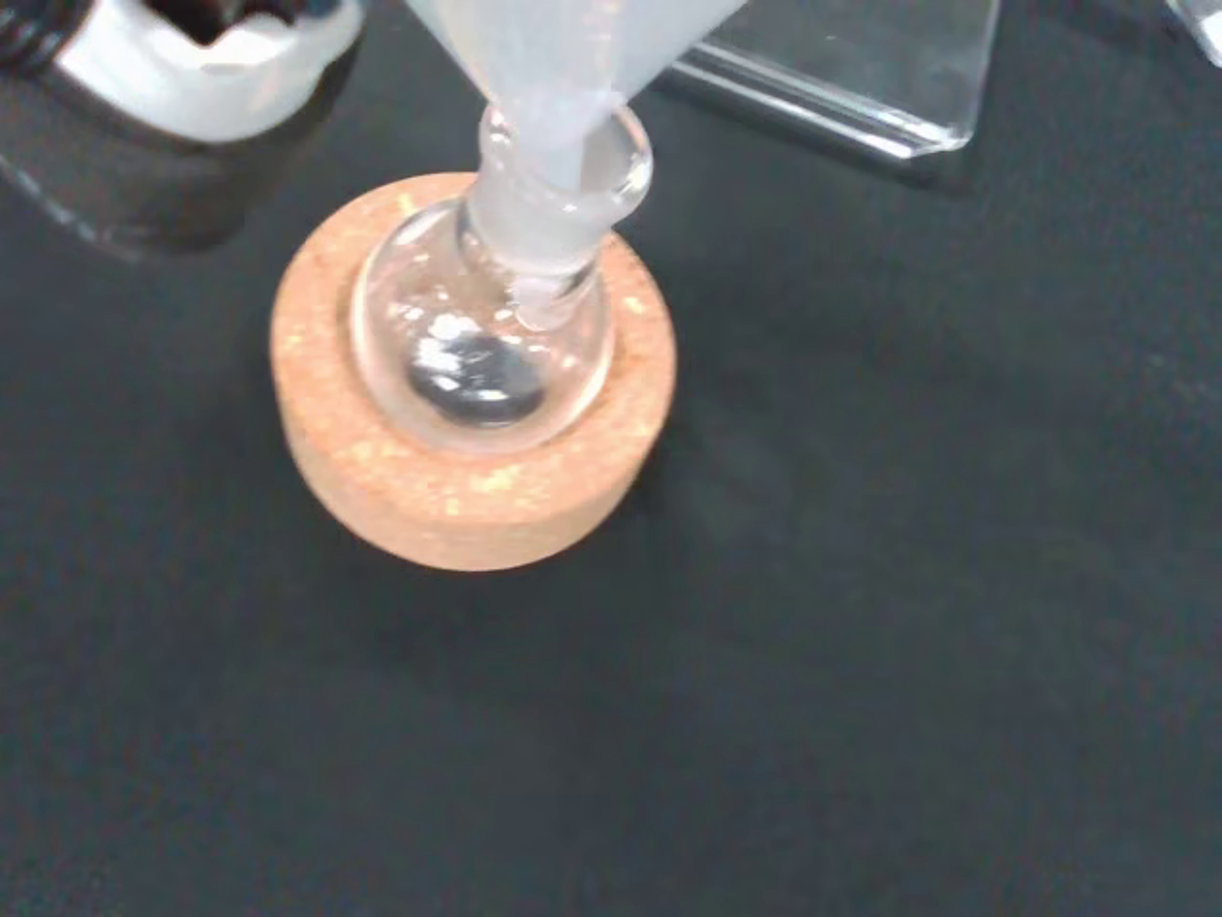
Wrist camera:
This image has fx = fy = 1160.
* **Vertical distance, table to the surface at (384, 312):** 3.7 cm
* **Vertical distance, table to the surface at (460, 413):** 3.1 cm
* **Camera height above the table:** 23.1 cm
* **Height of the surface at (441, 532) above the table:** 2.1 cm
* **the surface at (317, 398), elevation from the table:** 2.9 cm
